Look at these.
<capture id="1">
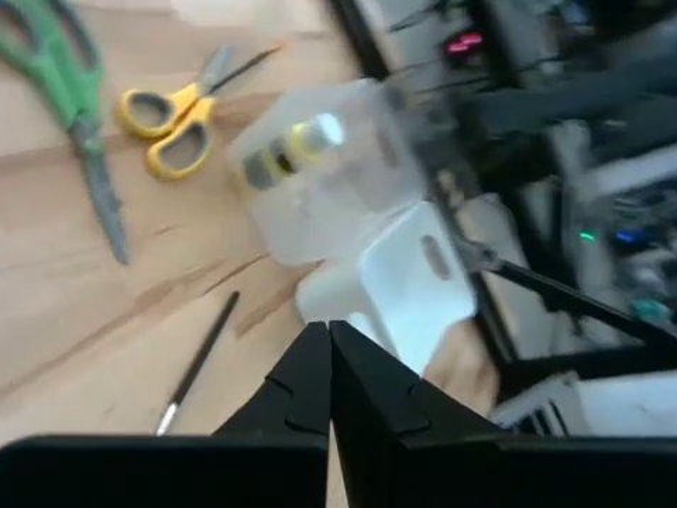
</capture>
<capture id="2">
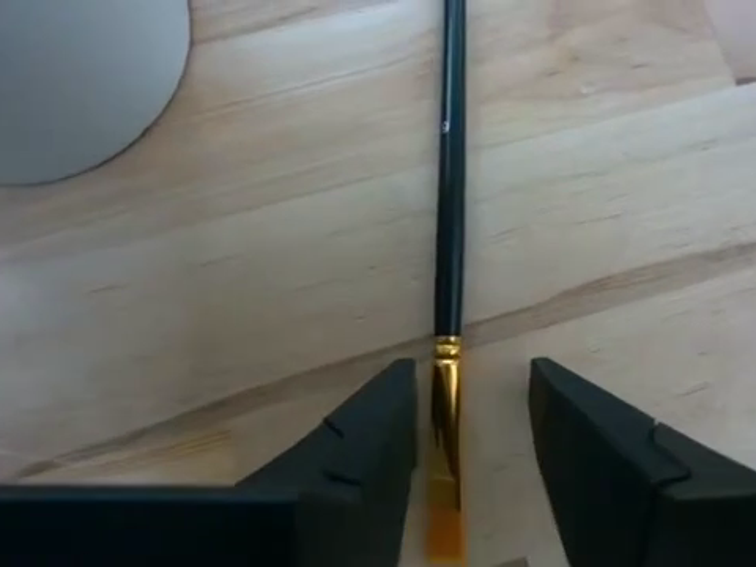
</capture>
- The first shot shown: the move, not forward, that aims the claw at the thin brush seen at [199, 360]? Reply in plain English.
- Adjust 74 millimetres left and 123 millimetres down.
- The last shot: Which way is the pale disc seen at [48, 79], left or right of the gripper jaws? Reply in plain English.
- My answer: left.
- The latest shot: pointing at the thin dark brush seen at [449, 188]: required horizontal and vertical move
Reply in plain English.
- Translate 5 millimetres left and 36 millimetres up.
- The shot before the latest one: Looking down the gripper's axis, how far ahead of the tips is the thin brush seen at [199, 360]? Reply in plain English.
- About 184 millimetres, forward only.
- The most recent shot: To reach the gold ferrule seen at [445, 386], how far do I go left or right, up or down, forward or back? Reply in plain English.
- It's 6 millimetres left, 4 millimetres down and 3 millimetres forward.
